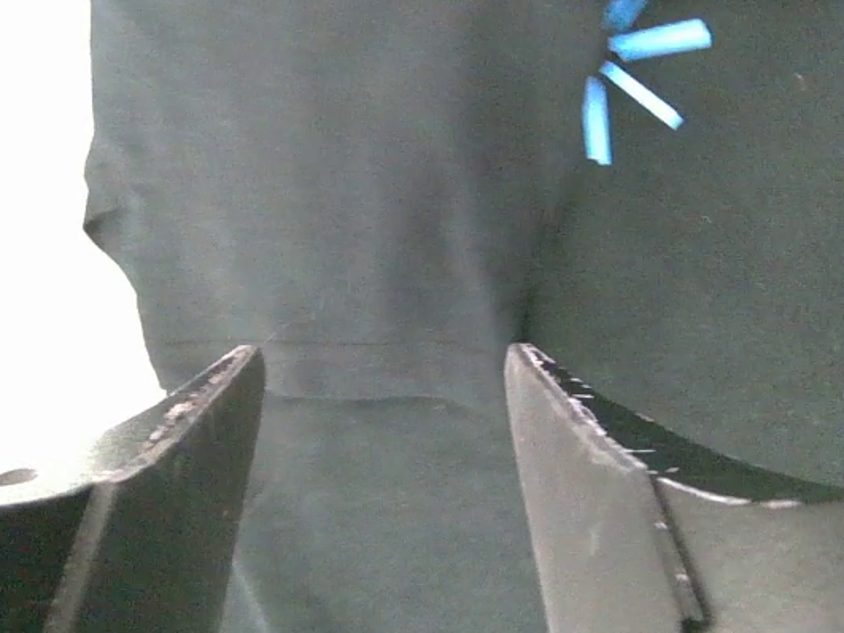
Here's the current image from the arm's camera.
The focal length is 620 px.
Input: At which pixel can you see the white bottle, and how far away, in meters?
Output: I can't see the white bottle here.
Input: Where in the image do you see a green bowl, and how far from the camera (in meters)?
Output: I can't answer that: there isn't a green bowl in the photo.
